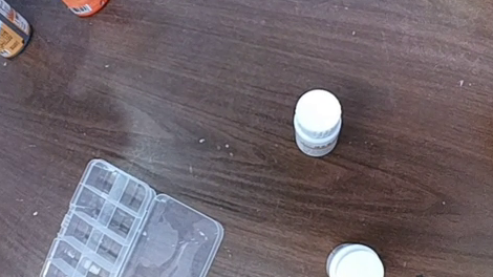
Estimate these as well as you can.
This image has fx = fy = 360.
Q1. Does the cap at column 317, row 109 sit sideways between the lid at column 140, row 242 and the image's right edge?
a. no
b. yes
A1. b. yes

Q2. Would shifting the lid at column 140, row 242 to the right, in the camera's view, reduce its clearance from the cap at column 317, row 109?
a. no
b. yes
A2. b. yes

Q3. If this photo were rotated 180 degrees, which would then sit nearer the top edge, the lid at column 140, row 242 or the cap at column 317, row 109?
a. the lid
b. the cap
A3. a. the lid

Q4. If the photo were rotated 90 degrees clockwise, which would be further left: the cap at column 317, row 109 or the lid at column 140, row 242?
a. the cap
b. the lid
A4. b. the lid

